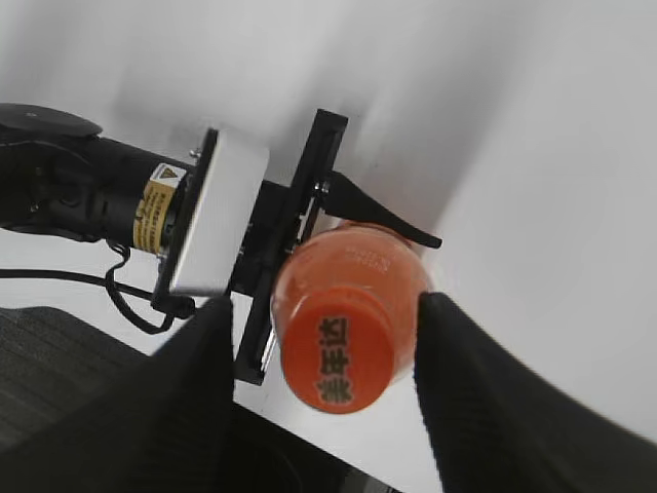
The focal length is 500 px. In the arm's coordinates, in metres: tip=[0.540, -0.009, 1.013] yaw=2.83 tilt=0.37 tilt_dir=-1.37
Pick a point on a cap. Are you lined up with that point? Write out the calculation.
Cap: at (336, 352)
Going straight down, the gripper lands at: (326, 333)
Gap right in the picture: about 0.002 m
Gap up in the picture: about -0.004 m
Picture right, in the arm's axes = (cos(yaw), sin(yaw)) = (cos(2.83), sin(2.83)) = (-0.952, 0.307)
Picture up, in the arm's axes = (-sin(yaw), cos(yaw)) = (-0.307, -0.952)
Move = gap right * picture right + gap up * picture up = 0.002 * (-0.952, 0.307) + (-0.004) * (-0.307, -0.952) = (-0.001, 0.004) m
Target = tip + move = (0.540, -0.009) + (-0.001, 0.004) = (0.539, -0.005) m
Distance to move = sqrt((-0.001)^2 + 0.004^2) = 0.004 m
Lined up (within 0.02 m)? 0.004 < 0.02, so yes
